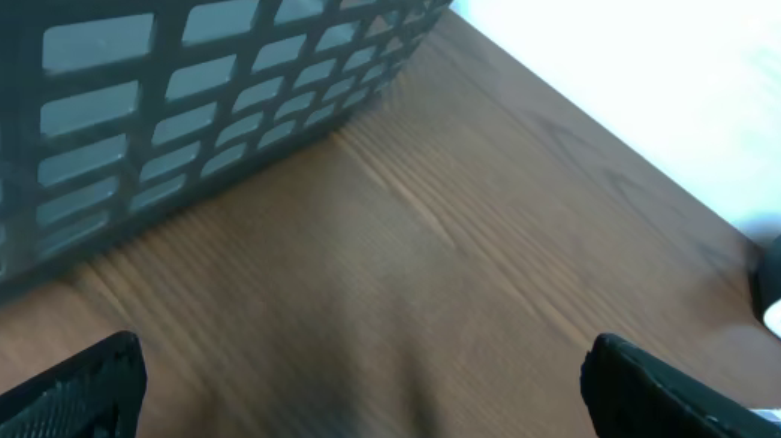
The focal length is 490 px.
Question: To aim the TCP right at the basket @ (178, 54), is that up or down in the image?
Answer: Up from the camera's view.

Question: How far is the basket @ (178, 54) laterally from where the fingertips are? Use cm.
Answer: Around 5.0 cm left.

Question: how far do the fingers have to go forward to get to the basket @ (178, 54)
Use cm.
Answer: Estimated 6.7 cm.

